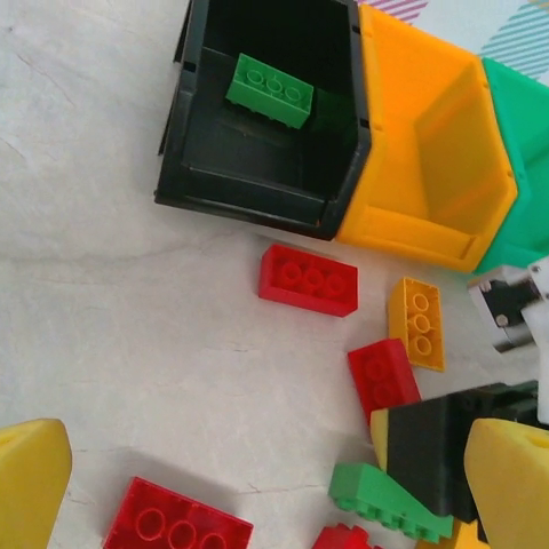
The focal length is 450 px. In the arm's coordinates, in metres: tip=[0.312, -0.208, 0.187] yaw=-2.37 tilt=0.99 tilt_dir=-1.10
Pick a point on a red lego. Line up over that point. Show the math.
Red lego: pixel (154, 517)
Where the gripper would land: (139, 478)
Error right in the picture ≈ 0.009 m
Error up in the picture ≈ -0.017 m
Picture right, in the arm's axes = (cos(yaw), sin(yaw)) = (cos(-2.37), sin(-2.37)) = (-0.717, -0.697)
Picture up, in the arm's axes = (-sin(yaw), cos(yaw)) = (0.697, -0.717)
Move = error right · picture right + error up · picture up = 0.009 · (-0.717, -0.697) + (-0.017) · (0.697, -0.717) = (-0.018, 0.006) m
Target = tip + move = (0.312, -0.208) + (-0.018, 0.006) = (0.294, -0.202) m
Length of the move = √((-0.018)² + 0.006²) = 0.019 m
Lined up before the move (within 0.02 m)? 0.019 < 0.02, so yes
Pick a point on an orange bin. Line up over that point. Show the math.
Orange bin: pixel (437, 189)
Where the gripper would land: (139, 478)
Error right in the picture ≈ 0.221 m
Error up in the picture ≈ 0.227 m
Picture right, in the arm's axes = (cos(yaw), sin(yaw)) = (cos(-2.37), sin(-2.37)) = (-0.717, -0.697)
Picture up, in the arm's axes = (-sin(yaw), cos(yaw)) = (0.697, -0.717)
Move = error right · picture right + error up · picture up = 0.221 · (-0.717, -0.697) + 0.227 · (0.697, -0.717) = (0.000, -0.317) m
Target = tip + move = (0.312, -0.208) + (0.000, -0.317) = (0.312, -0.525) m
Length of the move = √(0.000² + (-0.317)²) = 0.317 m
Lined up before the move (within 0.02 m)? 0.317 ≥ 0.02, so no
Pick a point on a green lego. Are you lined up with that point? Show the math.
Green lego: pixel (262, 88)
Where the gripper would land: (139, 478)
Error right in the picture ≈ 0.058 m
Error up in the picture ≈ 0.277 m
Picture right, in the arm's axes = (cos(yaw), sin(yaw)) = (cos(-2.37), sin(-2.37)) = (-0.717, -0.697)
Picture up, in the arm's axes = (-sin(yaw), cos(yaw)) = (0.697, -0.717)
Move = error right · picture right + error up · picture up = 0.058 · (-0.717, -0.697) + 0.277 · (0.697, -0.717) = (0.151, -0.239) m
Target = tip + move = (0.312, -0.208) + (0.151, -0.239) = (0.463, -0.447) m
Length of the move = √(0.151² + (-0.239)²) = 0.283 m
Lined up (within 0.02 m)? 0.283 ≥ 0.02, so no
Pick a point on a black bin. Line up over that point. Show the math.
Black bin: pixel (244, 157)
Where the gripper would land: (139, 478)
Error right in the picture ≈ 0.052 m
Error up in the picture ≈ 0.220 m
Picture right, in the arm's axes = (cos(yaw), sin(yaw)) = (cos(-2.37), sin(-2.37)) = (-0.717, -0.697)
Picture up, in the arm's axes = (-sin(yaw), cos(yaw)) = (0.697, -0.717)
Move = error right · picture right + error up · picture up = 0.052 · (-0.717, -0.697) + 0.220 · (0.697, -0.717) = (0.116, -0.194) m
Target = tip + move = (0.312, -0.208) + (0.116, -0.194) = (0.428, -0.402) m
Length of the move = √(0.116² + (-0.194)²) = 0.226 m
Lined up before the move (within 0.02 m)? 0.226 ≥ 0.02, so no
